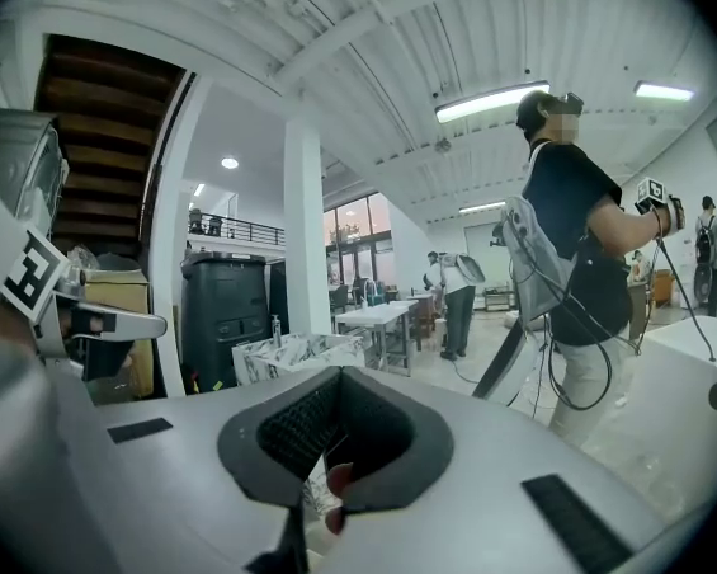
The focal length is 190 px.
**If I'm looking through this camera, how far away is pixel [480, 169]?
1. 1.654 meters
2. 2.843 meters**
2. 2.843 meters

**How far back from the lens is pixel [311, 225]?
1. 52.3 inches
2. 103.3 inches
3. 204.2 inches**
1. 52.3 inches

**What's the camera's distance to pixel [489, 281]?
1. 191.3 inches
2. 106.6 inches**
1. 191.3 inches

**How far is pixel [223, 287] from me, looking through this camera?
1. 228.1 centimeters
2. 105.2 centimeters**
2. 105.2 centimeters

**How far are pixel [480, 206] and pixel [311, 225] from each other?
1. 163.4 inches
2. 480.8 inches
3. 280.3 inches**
1. 163.4 inches

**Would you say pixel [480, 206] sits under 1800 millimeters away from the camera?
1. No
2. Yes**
1. No

